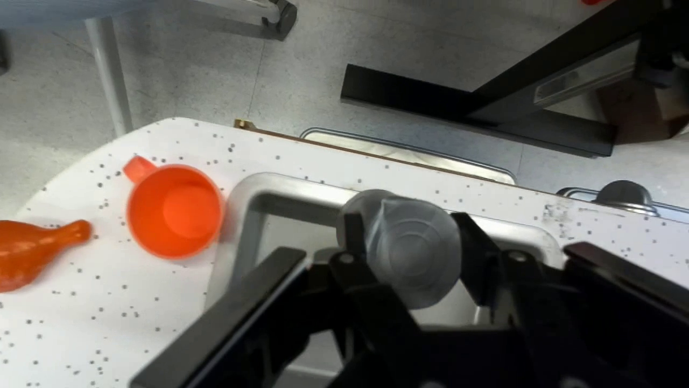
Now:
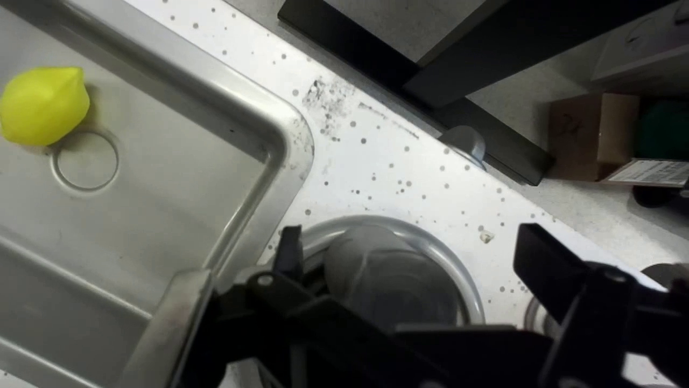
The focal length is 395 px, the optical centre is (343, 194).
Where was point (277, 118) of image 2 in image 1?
[532, 240]
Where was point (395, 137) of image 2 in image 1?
[609, 221]
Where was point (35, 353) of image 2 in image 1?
out of view
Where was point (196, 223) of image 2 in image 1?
[455, 318]
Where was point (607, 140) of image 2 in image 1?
[666, 98]
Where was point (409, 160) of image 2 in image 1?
[623, 233]
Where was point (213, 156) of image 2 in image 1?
hidden
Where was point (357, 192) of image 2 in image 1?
hidden
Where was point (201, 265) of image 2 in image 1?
hidden
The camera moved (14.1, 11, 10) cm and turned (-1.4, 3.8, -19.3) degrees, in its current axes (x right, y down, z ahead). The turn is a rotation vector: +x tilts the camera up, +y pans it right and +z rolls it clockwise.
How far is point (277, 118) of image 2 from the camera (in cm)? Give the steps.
In image 1: (532, 240)
Lens distortion: small
With the camera's turn undone = (532, 240) rotated by (1.4, -3.8, 19.3) degrees = (477, 283)
Parallax in x = 477 - 277 = 200 px
Pixels from centre = 477 - 343 = 134 px
Depth = (focal length × move right - pixels from centre × move ahead) / parallax = (395 × 14.1 - 134 × 10) / 200 = (5569.5 - 1340) / 200 = 4229.5 / 200 = 21.1 cm
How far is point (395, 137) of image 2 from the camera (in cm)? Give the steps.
In image 1: (609, 221)
Lens distortion: small
With the camera's turn undone = (609, 221) rotated by (1.4, -3.8, 19.3) degrees = (551, 289)
Parallax in x = 551 - 395 = 156 px
Pixels from centre = 551 - 343 = 208 px
Depth = (focal length × move right - pixels from centre × move ahead) / parallax = (395 × 14.1 - 208 × 10) / 156 = (5569.5 - 2080) / 156 = 3489.5 / 156 = 22.4 cm
